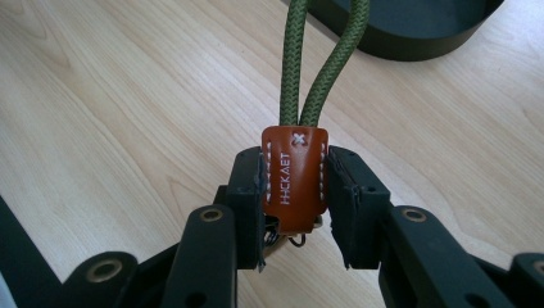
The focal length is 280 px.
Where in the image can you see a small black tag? I can't spot any small black tag.
Farther one, the brown leather tag or the spot at pixel (222,227)? Reply in plain English. the brown leather tag
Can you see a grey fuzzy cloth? No.
